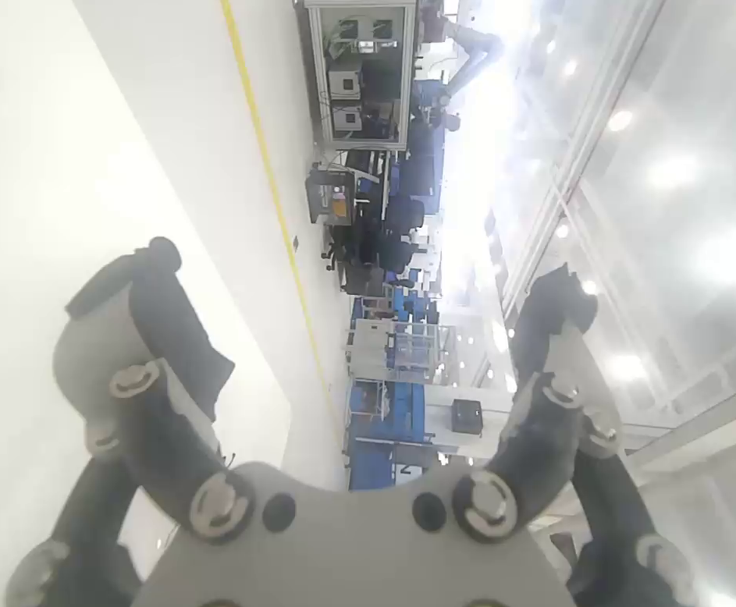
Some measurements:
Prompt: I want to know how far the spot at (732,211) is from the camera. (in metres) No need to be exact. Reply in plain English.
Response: The spot at (732,211) has a depth from the camera of 4.2m.

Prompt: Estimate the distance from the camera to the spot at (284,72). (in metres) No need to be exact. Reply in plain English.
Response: The spot at (284,72) sits 2.3m from the camera.

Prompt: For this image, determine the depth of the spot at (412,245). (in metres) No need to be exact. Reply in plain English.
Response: The distance from the camera to the spot at (412,245) is 4.0m.

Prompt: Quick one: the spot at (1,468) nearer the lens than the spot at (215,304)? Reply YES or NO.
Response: YES

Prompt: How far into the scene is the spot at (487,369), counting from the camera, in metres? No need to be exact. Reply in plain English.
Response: The estimated depth of the spot at (487,369) from the camera is 7.1m.

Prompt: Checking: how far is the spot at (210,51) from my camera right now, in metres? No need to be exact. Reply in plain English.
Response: Relative to the camera, the spot at (210,51) sits at a depth of 1.5m.

